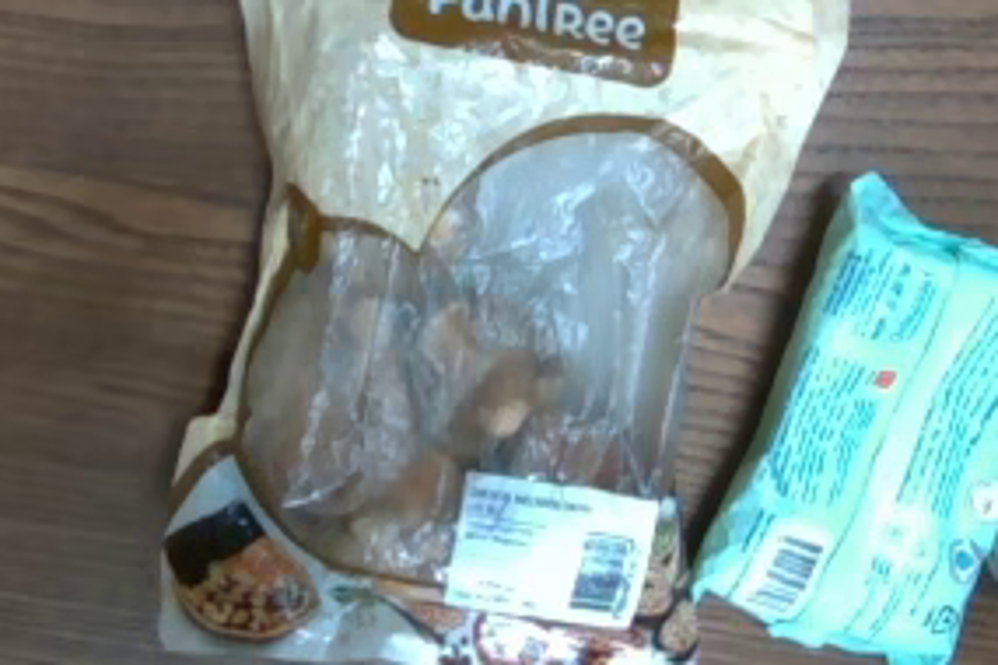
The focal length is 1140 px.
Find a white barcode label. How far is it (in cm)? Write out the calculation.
Location: (555, 540)
Edges: (455, 537), (646, 566)
Size in the image = sqrt((646 - 455)^2 + (566 - 537)^2) = 193 px
Actual size: about 4.9 cm
Distance from the camera = focal length * actual size / size in the image = 1140 * 4.9 / 193 = 28.9 cm
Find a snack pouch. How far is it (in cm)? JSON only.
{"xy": [548, 15], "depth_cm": 27.5}
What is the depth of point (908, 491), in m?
0.299
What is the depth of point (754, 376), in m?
0.319
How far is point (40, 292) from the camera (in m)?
0.309
